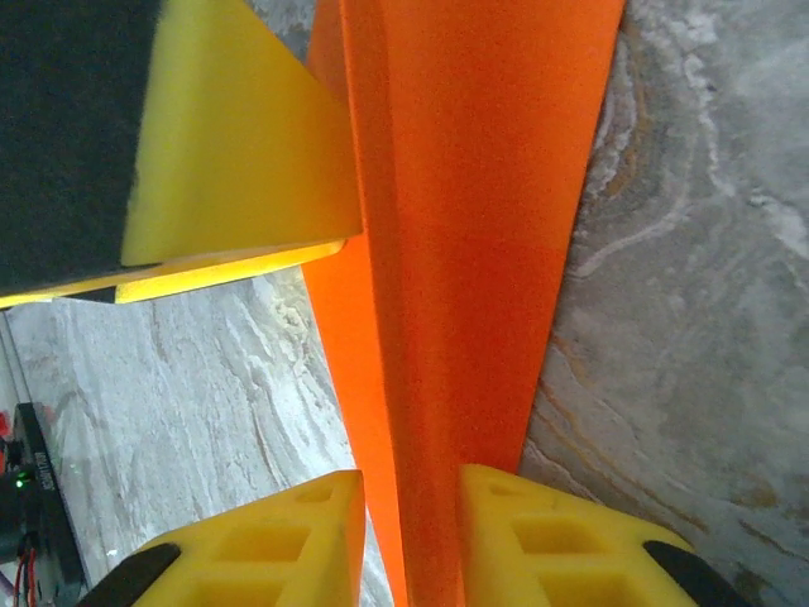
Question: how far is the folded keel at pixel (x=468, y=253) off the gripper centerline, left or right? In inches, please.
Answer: 0.4 inches to the right, more or less.

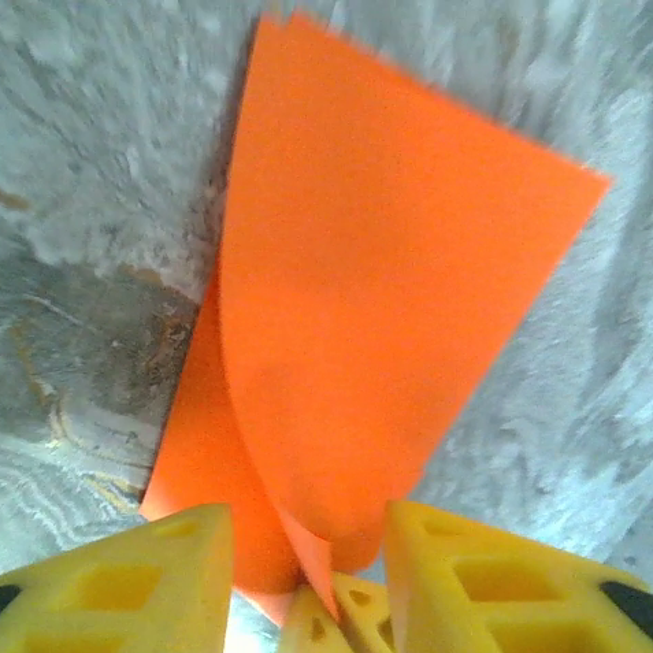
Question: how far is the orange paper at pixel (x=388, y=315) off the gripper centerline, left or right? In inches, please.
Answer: 0.8 inches to the right, more or less.

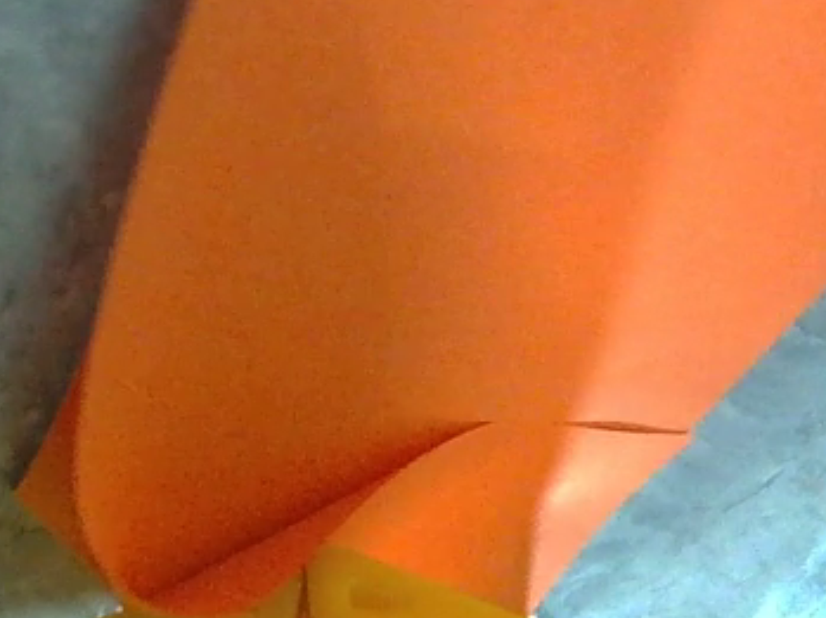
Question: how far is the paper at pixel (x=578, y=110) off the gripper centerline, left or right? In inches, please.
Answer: 0.8 inches to the right, more or less.

